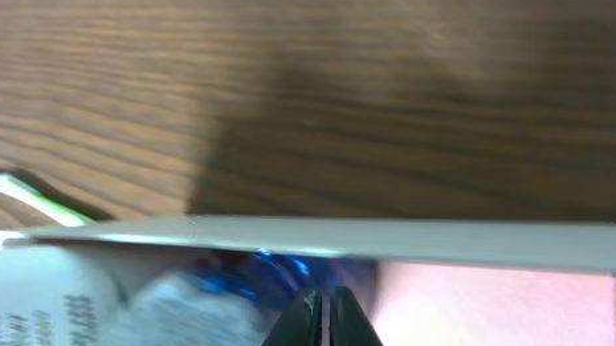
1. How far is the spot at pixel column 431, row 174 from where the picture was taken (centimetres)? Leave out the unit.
18
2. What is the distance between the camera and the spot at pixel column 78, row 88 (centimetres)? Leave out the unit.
26
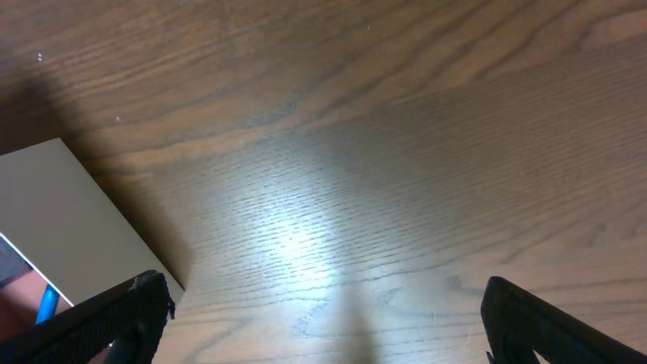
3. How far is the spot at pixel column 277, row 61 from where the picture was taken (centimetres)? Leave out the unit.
26
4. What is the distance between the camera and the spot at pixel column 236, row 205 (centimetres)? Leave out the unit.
30
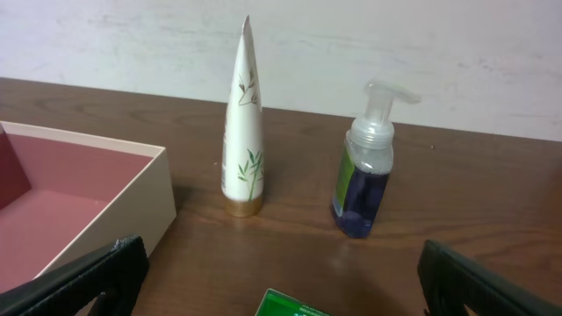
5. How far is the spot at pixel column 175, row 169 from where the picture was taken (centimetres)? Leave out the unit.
40
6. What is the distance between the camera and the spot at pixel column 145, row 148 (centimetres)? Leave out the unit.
28
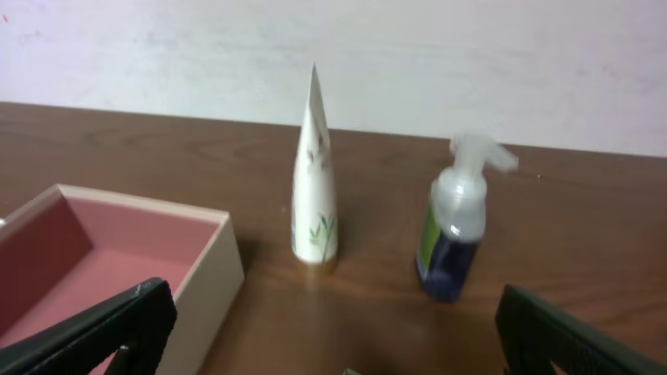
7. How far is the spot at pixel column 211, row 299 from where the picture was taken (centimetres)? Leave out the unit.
29
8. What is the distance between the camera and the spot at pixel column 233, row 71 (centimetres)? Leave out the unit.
59
